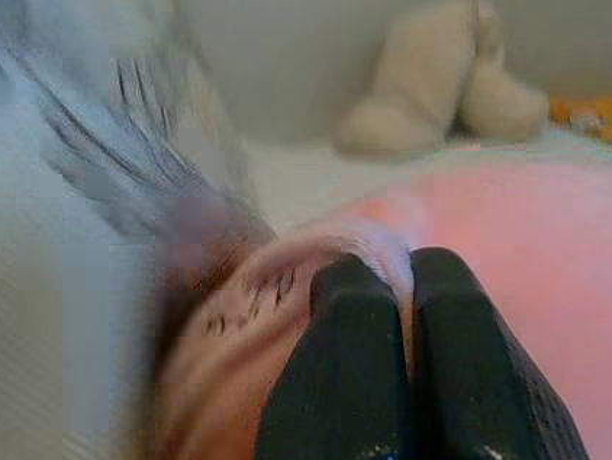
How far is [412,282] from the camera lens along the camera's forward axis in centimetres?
8.6

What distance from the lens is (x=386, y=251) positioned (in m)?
0.091

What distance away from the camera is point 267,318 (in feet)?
0.373

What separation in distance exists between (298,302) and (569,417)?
0.176ft

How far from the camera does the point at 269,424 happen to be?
0.063 meters

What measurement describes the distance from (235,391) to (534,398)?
66 mm

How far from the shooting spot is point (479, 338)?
0.223 feet

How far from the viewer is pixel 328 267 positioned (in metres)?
0.095

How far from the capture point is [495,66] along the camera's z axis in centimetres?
96.7

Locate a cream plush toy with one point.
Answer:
[435, 77]

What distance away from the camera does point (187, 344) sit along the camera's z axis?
127 mm

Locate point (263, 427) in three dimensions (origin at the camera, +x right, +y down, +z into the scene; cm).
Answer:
(-0.4, 2.1, 6.3)

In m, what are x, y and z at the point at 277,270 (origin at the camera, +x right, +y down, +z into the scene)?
(-0.005, 0.008, 0.112)
